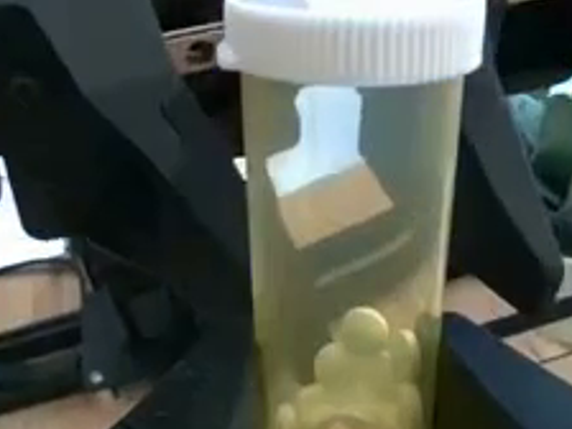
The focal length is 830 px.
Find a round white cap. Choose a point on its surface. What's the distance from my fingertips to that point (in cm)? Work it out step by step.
Where the fingertips would meet: at (349, 349), depth ~ 10.9 cm
Round white cap: at (346, 29), depth ~ 7.8 cm
Forward = object depth - fingertip depth = 7.8 - 10.9 = -3.1 cm
Right of the fingertips ~ -0.3 cm
Down from the fingertips ~ -3.5 cm
Distance = sqrt(forward**2 + right**2 + down**2) = sqrt((-3.1)**2 + (-0.3)**2 + (-3.5)**2) = 4.7 cm
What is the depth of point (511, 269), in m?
0.131
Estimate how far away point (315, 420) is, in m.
0.094
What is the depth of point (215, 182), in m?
0.131
